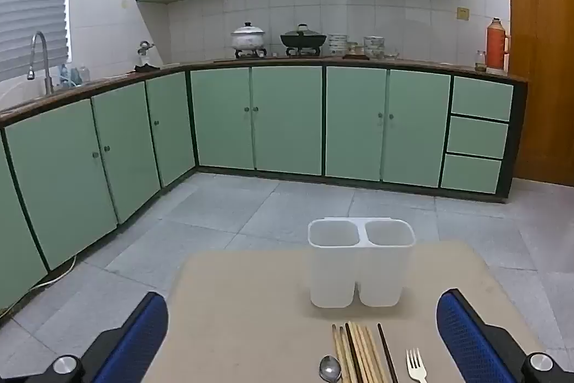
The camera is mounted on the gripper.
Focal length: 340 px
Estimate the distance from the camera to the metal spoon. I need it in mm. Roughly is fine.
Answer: 393
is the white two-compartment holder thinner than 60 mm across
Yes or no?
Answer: No.
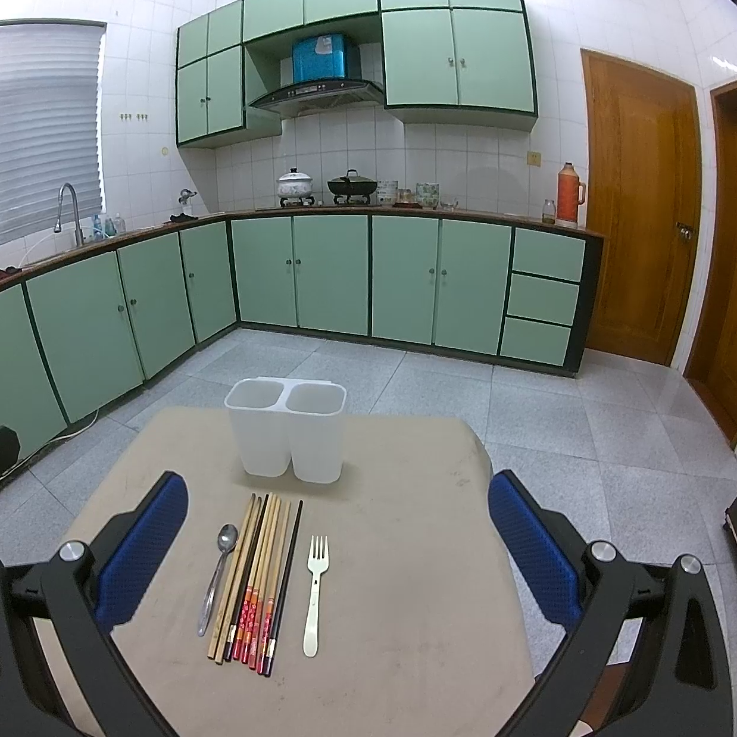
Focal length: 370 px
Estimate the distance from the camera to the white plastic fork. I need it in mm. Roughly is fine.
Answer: 384
